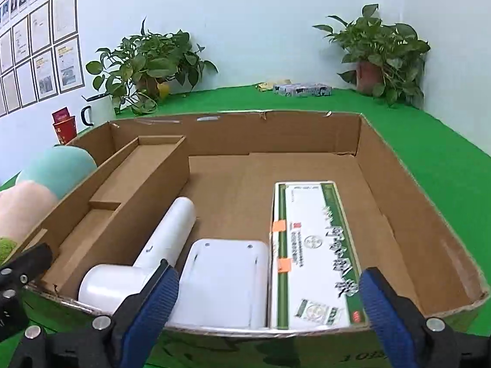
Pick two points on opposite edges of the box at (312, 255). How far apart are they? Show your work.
Actual span: about 6.1 cm
Endpoints: (271, 256), (356, 255)
Span in the image = sqrt((356 - 271)^2 + (256 - 255)^2) = 85 px
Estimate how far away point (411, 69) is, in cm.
77.3
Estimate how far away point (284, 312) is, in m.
0.15
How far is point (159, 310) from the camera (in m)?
0.09
